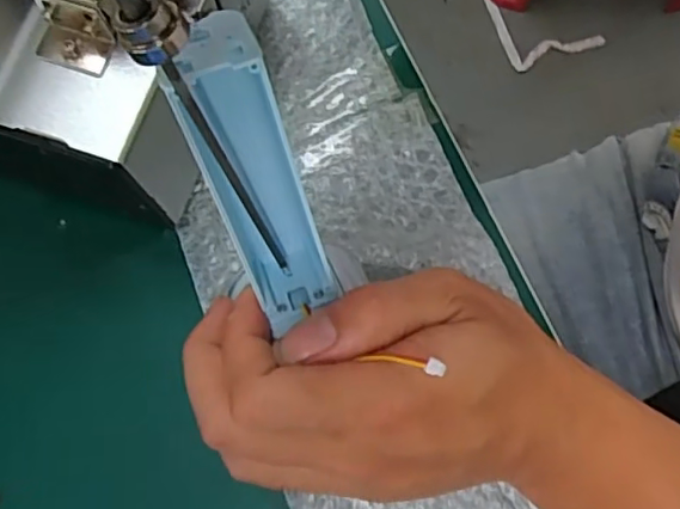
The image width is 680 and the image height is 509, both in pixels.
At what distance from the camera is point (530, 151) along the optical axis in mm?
1148

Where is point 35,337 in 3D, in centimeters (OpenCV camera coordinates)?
(-13.2, 3.6, 31.1)

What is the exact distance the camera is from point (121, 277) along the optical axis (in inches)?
12.32

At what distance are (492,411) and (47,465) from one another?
18.9cm

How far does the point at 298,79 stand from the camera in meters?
0.330

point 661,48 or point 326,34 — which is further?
point 661,48

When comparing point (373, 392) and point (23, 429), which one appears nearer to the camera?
point (373, 392)

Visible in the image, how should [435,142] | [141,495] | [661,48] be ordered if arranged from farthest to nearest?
[661,48] > [435,142] > [141,495]

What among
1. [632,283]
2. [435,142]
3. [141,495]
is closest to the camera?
[141,495]

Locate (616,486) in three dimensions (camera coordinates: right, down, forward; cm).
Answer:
(9.4, 7.9, 23.6)

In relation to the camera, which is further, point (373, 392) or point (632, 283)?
point (632, 283)

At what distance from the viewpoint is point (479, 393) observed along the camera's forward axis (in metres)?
0.217

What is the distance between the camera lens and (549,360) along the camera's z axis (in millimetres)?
244

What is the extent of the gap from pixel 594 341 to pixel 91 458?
304 millimetres

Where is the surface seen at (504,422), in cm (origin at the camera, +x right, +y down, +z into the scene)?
(5.4, 5.4, 22.6)

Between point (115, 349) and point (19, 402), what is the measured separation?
0.045m

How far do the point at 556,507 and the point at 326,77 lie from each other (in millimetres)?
210

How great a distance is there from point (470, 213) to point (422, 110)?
5.5 cm

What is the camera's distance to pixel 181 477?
0.290 metres

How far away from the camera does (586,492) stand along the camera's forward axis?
240mm

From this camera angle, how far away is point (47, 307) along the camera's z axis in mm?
313

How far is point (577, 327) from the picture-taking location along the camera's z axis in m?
0.445

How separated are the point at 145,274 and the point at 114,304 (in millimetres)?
19
